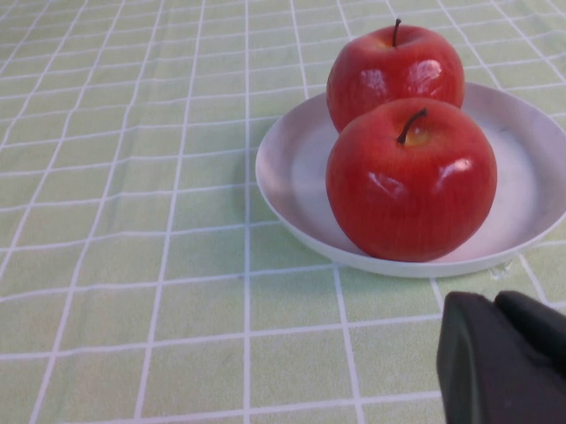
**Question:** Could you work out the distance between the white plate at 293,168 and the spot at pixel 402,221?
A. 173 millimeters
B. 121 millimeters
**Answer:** B

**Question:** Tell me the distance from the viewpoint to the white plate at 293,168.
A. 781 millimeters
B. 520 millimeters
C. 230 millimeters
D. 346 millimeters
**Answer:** D

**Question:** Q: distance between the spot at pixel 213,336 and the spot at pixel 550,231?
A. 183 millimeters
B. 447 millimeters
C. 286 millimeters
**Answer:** A

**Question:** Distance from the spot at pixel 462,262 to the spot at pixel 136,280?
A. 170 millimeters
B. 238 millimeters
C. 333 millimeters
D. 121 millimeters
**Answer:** A

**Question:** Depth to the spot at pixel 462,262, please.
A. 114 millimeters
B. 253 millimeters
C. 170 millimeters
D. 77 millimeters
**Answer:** B

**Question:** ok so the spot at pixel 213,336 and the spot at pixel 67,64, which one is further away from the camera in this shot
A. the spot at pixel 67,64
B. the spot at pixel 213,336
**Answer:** A

